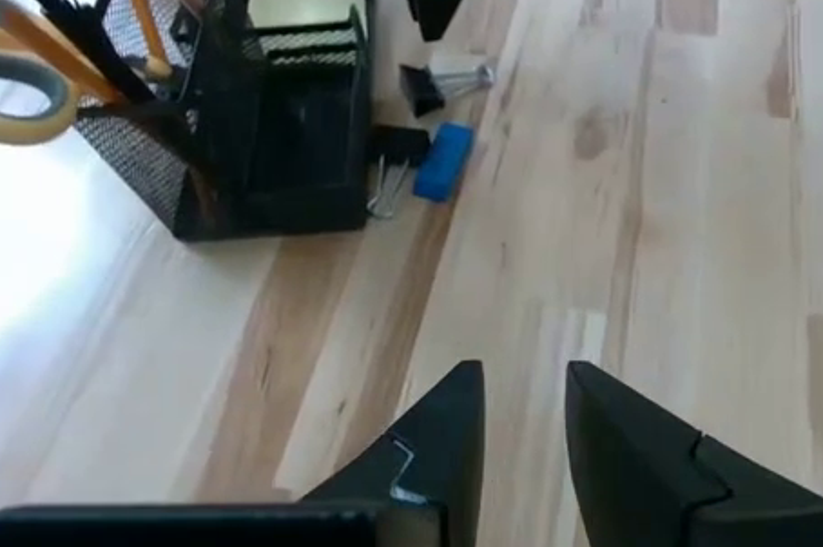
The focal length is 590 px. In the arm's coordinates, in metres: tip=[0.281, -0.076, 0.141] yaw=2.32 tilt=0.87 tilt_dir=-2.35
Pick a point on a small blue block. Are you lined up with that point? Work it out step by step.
Small blue block: pixel (443, 167)
Spot straight below the gripper: (526, 520)
Gap right in the picture ≈ -0.040 m
Gap up in the picture ≈ 0.185 m
Picture right, in the arm's axes = (cos(yaw), sin(yaw)) = (cos(2.32), sin(2.32)) = (-0.681, 0.732)
Picture up, in the arm's axes = (-sin(yaw), cos(yaw)) = (-0.732, -0.681)
Move = gap right · picture right + gap up · picture up = -0.040 · (-0.681, 0.732) + 0.185 · (-0.732, -0.681) = (-0.108, -0.155) m
New position = tip + move = (0.281, -0.076) + (-0.108, -0.155) = (0.173, -0.231) m
Distance to move = √((-0.108)² + (-0.155)²) = 0.189 m
Lined up (within 0.02 m)? 0.189 ≥ 0.02, so no
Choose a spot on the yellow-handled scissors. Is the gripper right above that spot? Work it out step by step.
Yellow-handled scissors: pixel (11, 47)
Spot straight below the gripper: (526, 520)
Gap right in the picture ≈ -0.175 m
Gap up in the picture ≈ 0.135 m
Picture right, in the arm's axes = (cos(yaw), sin(yaw)) = (cos(2.32), sin(2.32)) = (-0.681, 0.732)
Picture up, in the arm's axes = (-sin(yaw), cos(yaw)) = (-0.732, -0.681)
Move = gap right · picture right + gap up · picture up = -0.175 · (-0.681, 0.732) + 0.135 · (-0.732, -0.681) = (0.020, -0.220) m
New position = tip + move = (0.281, -0.076) + (0.020, -0.220) = (0.301, -0.296) m
Distance to move = √(0.020² + (-0.220)²) = 0.221 m
Lined up (within 0.02 m)? 0.221 ≥ 0.02, so no
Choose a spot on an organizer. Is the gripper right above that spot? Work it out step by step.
Organizer: pixel (261, 129)
Spot straight below the gripper: (526, 520)
Gap right in the picture ≈ -0.137 m
Gap up in the picture ≈ 0.196 m
Picture right, in the arm's axes = (cos(yaw), sin(yaw)) = (cos(2.32), sin(2.32)) = (-0.681, 0.732)
Picture up, in the arm's axes = (-sin(yaw), cos(yaw)) = (-0.732, -0.681)
Move = gap right · picture right + gap up · picture up = -0.137 · (-0.681, 0.732) + 0.196 · (-0.732, -0.681) = (-0.050, -0.234) m
New position = tip + move = (0.281, -0.076) + (-0.050, -0.234) = (0.231, -0.310) m
Distance to move = √((-0.050)² + (-0.234)²) = 0.239 m
Lined up (within 0.02 m)? 0.239 ≥ 0.02, so no
